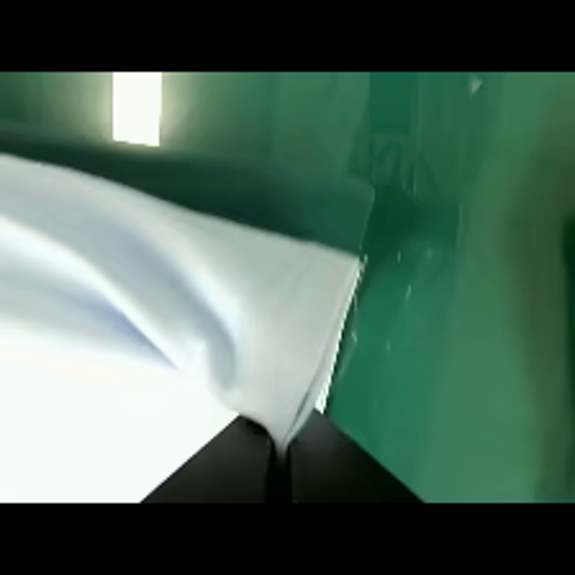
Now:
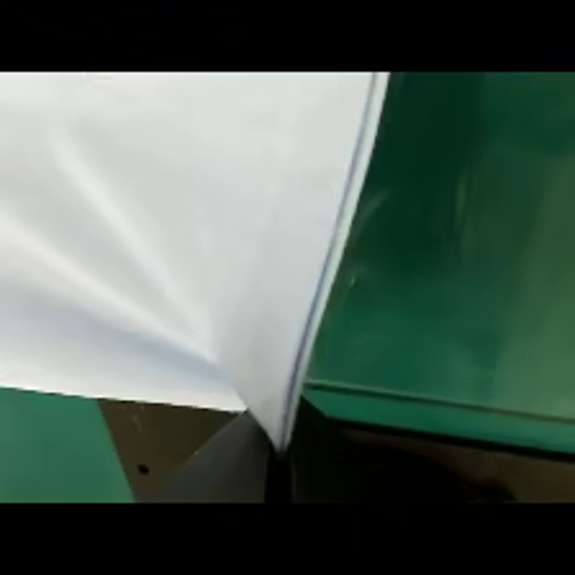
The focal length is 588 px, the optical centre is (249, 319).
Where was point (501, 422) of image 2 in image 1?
out of view
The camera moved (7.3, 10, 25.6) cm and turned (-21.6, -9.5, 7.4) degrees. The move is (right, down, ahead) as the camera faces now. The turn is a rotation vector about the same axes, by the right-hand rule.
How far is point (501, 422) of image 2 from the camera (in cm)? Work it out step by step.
Match in image 1: out of view, so can't triangulate
Depth ≈ 27.3 cm
